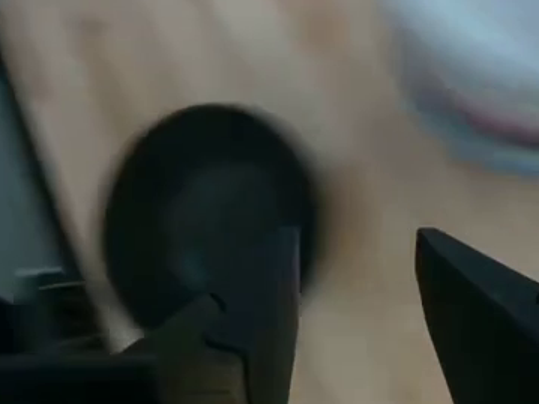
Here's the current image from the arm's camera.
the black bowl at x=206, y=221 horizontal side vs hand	left
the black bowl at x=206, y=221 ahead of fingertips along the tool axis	21.4 centimeters
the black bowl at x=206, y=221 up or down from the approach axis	down
